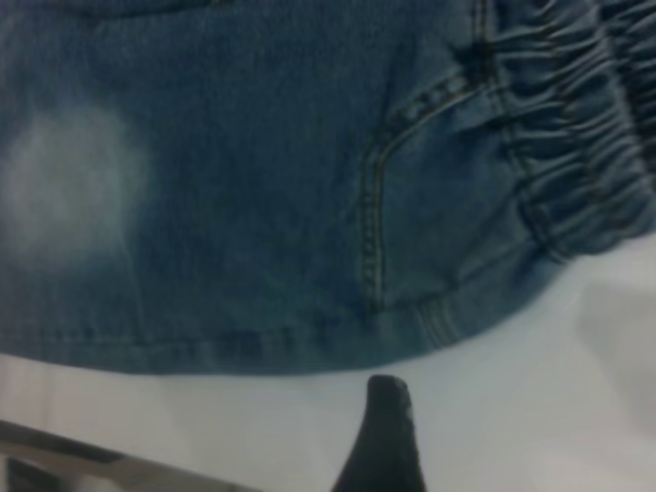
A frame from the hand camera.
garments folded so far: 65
Which is farther out, the spot at pixel (234, 473) or the spot at pixel (612, 138)? Answer in a sentence. -> It's the spot at pixel (234, 473).
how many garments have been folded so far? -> 65 garments have been folded so far.
Along the viewing direction, how far away is the spot at pixel (222, 421)? Answer in a sentence. -> I'd estimate 34.2 cm.
Does the spot at pixel (426, 385) or the spot at pixel (193, 459) sit farther from the camera? Tell me briefly. -> Farther: the spot at pixel (193, 459)
How far is the waistband at (573, 154) from me, looking through this camera? Tell me briefly. -> Estimated at 22.8 cm.
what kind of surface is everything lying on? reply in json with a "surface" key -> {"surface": "plain white, flat surface"}
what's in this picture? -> a blurry close-up of a blue denim garment with a gathered elastic waistband, lying on a white surface with a dark gripper finger poking in at the bottom.
